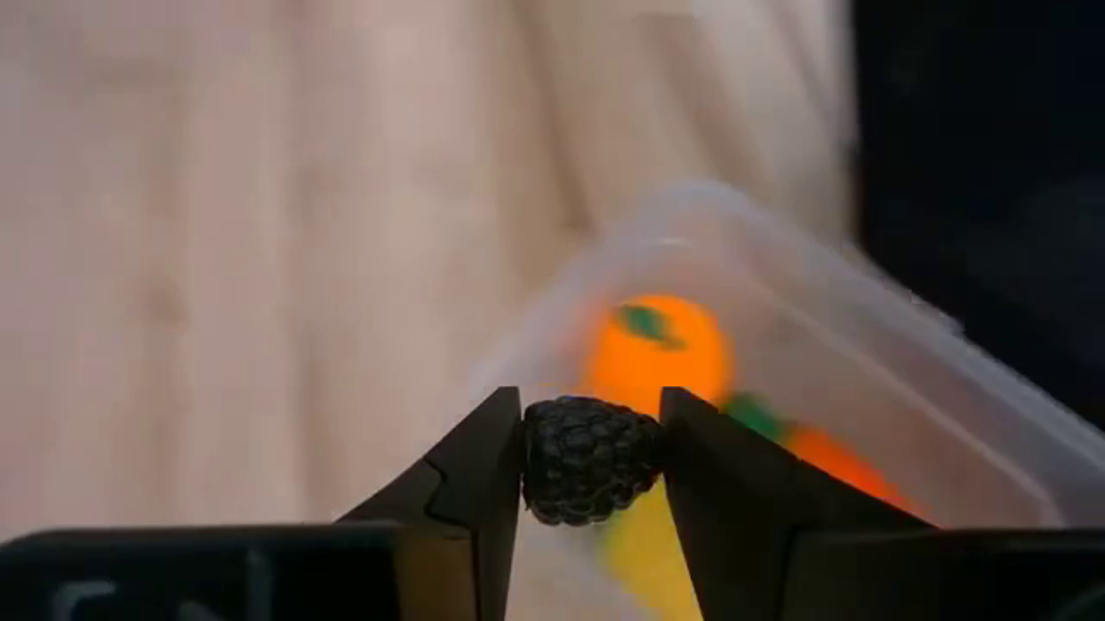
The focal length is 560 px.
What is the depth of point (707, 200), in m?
0.284
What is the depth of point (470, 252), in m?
0.263
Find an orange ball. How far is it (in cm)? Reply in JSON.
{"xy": [662, 344], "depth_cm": 19.6}
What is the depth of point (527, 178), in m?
0.281
